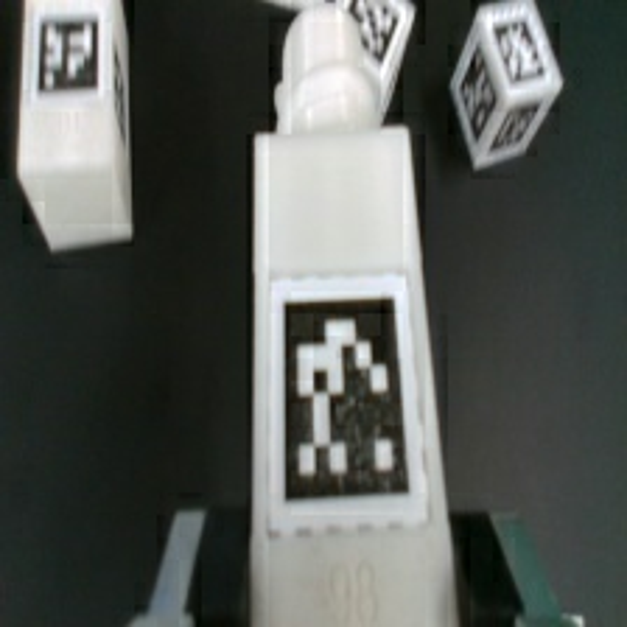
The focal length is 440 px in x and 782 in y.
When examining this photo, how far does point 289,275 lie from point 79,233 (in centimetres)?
12.5

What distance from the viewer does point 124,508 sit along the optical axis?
6.15 inches

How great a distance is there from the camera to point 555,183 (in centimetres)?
22.6

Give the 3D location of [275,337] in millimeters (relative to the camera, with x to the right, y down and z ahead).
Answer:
(-7, 3, 78)

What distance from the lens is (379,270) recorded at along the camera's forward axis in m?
0.08

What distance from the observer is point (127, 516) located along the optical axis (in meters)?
0.16

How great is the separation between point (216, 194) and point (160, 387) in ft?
0.17

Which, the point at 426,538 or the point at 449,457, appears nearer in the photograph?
the point at 426,538

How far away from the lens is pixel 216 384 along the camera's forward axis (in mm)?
172

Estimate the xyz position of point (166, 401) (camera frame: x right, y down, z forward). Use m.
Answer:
(-0.057, 0.020, 0.167)

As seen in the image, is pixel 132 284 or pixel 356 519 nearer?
pixel 356 519

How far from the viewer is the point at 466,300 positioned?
200 millimetres

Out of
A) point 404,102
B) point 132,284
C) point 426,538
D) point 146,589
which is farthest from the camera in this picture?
point 404,102

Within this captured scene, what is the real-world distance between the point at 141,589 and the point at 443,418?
121 mm

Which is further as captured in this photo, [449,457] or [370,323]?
[449,457]

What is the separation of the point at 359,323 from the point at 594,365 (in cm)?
17.3

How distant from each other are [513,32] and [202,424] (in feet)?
0.55

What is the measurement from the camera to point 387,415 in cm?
7.5

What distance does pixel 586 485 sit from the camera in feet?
0.62

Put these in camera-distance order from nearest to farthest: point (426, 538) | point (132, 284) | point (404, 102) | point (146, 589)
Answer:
point (426, 538), point (146, 589), point (132, 284), point (404, 102)

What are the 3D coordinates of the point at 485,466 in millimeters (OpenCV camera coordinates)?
(69, 36, 183)

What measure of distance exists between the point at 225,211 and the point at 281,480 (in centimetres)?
12.8

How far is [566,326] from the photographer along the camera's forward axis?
206 millimetres
